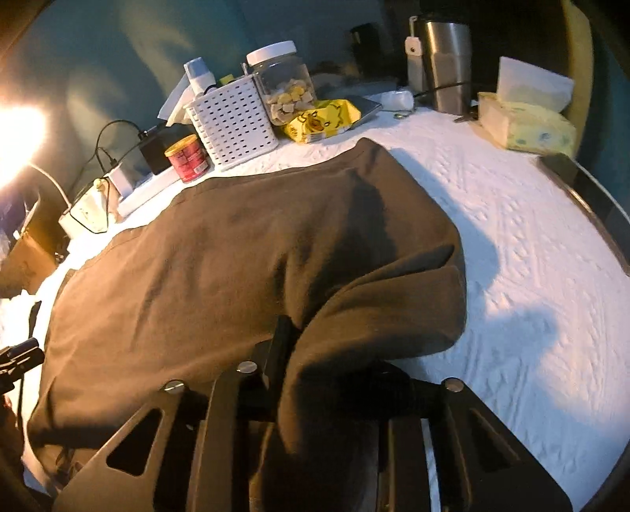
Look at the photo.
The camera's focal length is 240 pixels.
**Which of pixel <491, 306> or pixel <323, 229> is the shorter distance from the camera?**
Pixel <491, 306>.

**Camera-to-pixel <180, 388> range? (Unit: centimetres)**
Roughly 6.6 centimetres.

**depth check: pixel <333, 169> beyond pixel <266, 223>?**
Yep.

**Find the distance between pixel <353, 230> and the camera. (Unit: centimetres)**
Roughly 14.7 centimetres.

